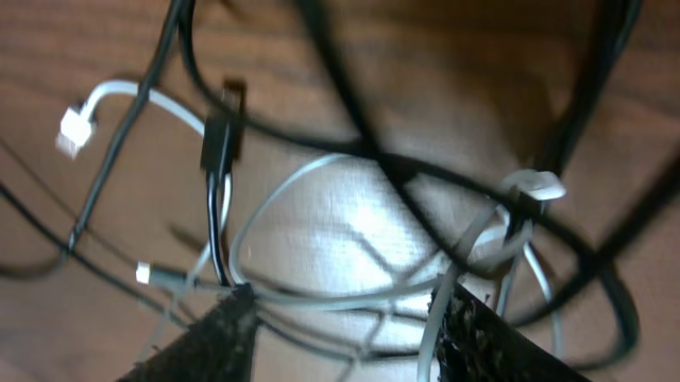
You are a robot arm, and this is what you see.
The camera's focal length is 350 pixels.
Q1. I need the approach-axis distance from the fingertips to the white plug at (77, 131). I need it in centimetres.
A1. 11.0 cm

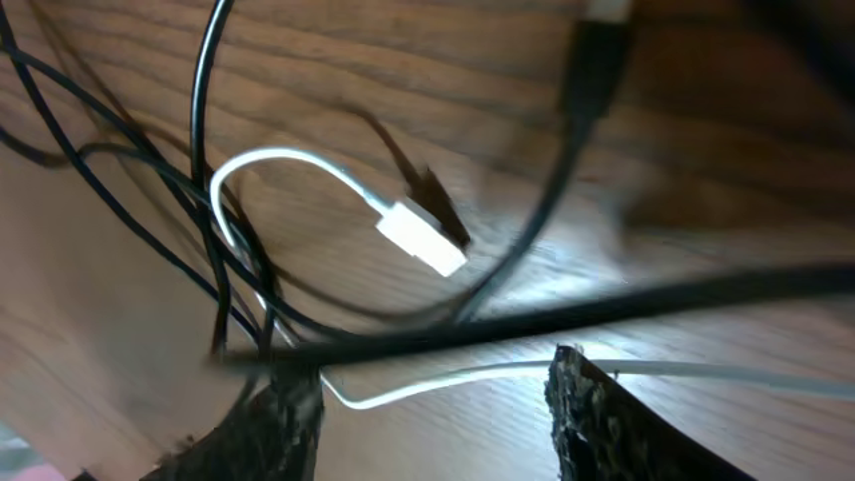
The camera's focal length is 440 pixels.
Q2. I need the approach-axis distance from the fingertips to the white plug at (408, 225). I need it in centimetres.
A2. 4.8 cm

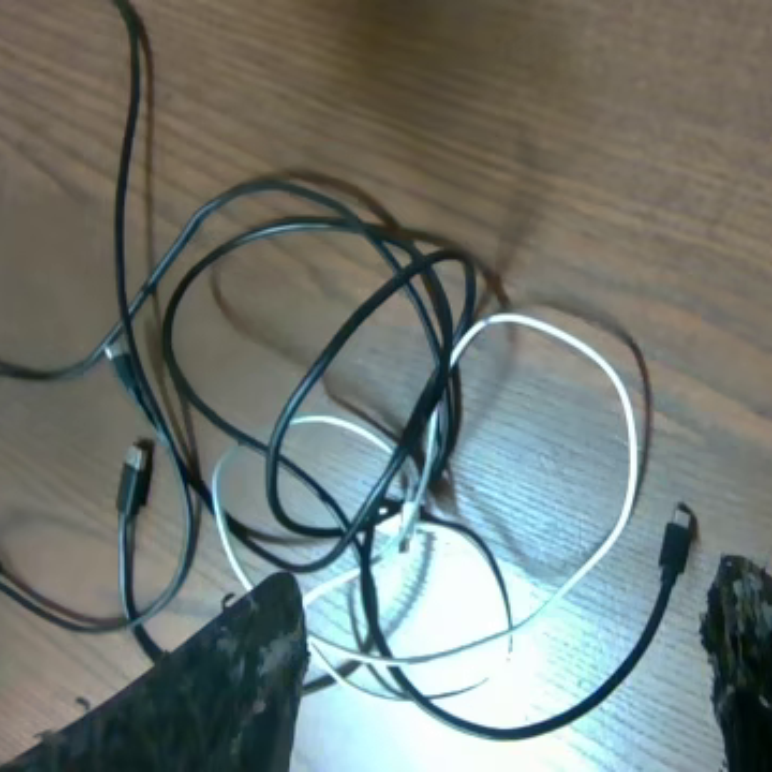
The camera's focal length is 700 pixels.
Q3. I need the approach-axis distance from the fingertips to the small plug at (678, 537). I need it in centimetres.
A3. 18.1 cm

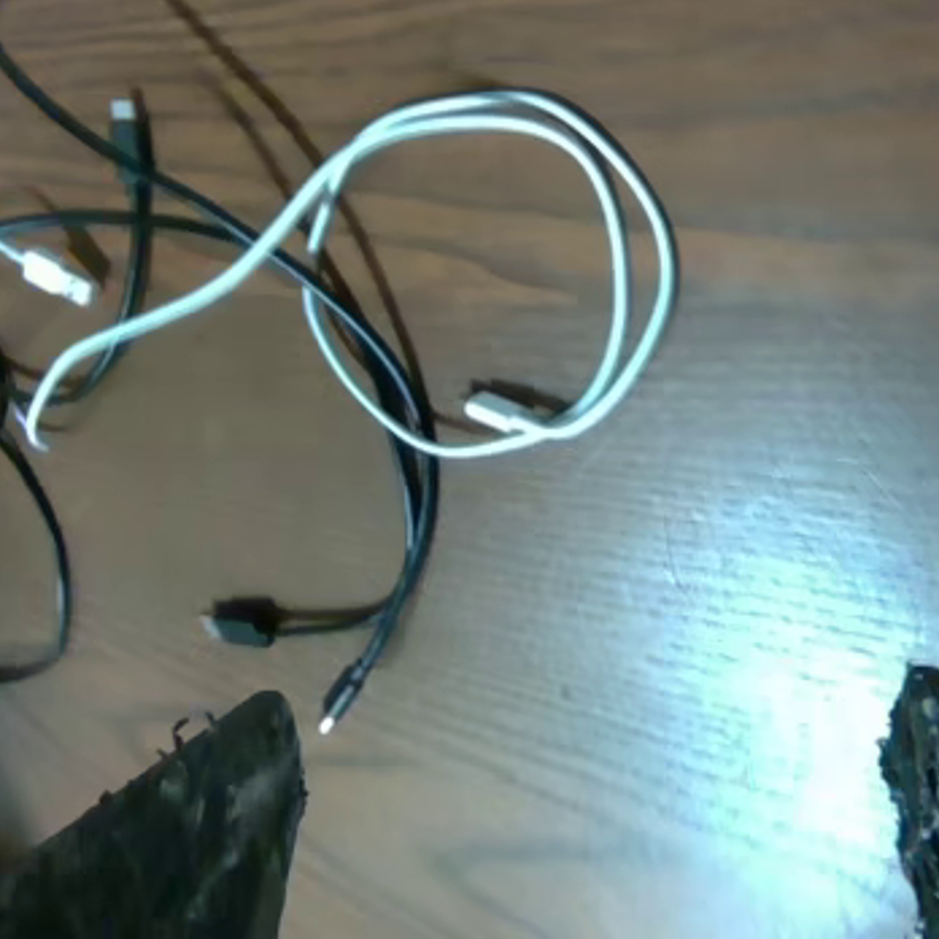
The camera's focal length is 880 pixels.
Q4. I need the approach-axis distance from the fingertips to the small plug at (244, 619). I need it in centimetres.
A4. 22.3 cm

